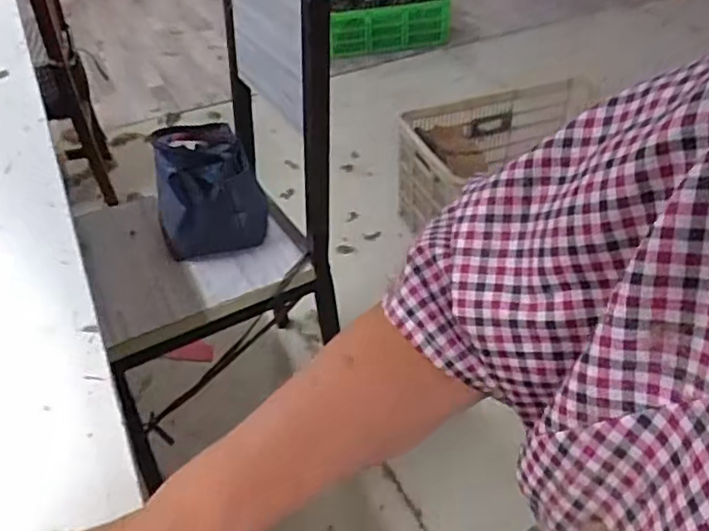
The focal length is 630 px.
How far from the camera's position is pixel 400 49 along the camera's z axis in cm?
250.6

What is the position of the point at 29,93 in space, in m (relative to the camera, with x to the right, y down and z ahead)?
(-0.436, -0.232, 0.828)

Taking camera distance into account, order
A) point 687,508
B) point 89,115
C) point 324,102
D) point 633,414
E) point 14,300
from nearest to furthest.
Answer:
point 687,508 < point 633,414 < point 14,300 < point 324,102 < point 89,115

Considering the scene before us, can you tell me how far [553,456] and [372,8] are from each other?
8.158 ft

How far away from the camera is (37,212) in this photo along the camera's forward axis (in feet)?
2.040

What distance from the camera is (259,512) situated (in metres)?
0.311

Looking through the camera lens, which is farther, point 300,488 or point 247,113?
point 247,113

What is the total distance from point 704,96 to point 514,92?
1.569 metres

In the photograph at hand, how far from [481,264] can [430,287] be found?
0.148 feet

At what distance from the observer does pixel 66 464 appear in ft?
1.305

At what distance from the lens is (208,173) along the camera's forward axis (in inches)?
38.96

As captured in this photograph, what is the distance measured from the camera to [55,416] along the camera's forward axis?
0.422m

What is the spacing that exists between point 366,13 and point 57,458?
2.380 metres

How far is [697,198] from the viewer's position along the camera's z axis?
22.8cm

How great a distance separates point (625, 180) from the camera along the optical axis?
261 millimetres

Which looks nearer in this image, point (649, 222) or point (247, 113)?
point (649, 222)

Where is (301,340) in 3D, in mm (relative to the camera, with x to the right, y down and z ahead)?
(-119, 167, 1400)

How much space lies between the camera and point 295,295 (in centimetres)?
100.9

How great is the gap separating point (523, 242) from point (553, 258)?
2.8 centimetres

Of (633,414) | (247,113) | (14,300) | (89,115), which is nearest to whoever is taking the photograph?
(633,414)

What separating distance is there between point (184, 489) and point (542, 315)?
0.642 feet

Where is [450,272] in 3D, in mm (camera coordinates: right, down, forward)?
(54, 4, 355)

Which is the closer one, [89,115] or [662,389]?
[662,389]
